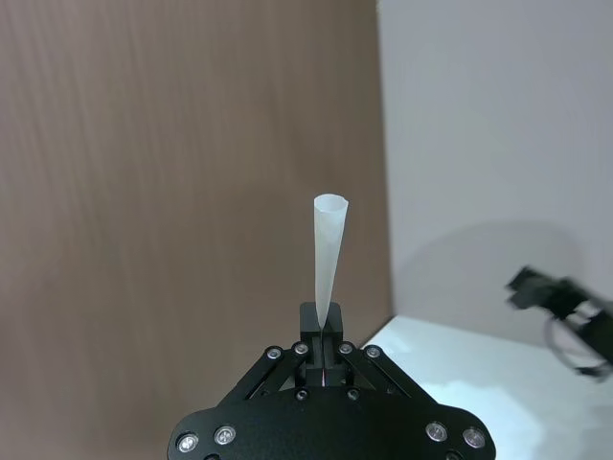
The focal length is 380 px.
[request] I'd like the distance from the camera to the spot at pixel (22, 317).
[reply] 30.5 centimeters
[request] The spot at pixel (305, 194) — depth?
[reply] 57.9 centimeters
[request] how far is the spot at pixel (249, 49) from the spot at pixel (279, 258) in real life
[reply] 27.9 centimeters
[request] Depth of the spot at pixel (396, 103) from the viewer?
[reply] 73.0 centimeters
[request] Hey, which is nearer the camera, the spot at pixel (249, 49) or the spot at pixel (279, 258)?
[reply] The spot at pixel (249, 49)
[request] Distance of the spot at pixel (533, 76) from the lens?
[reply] 58.8 centimeters
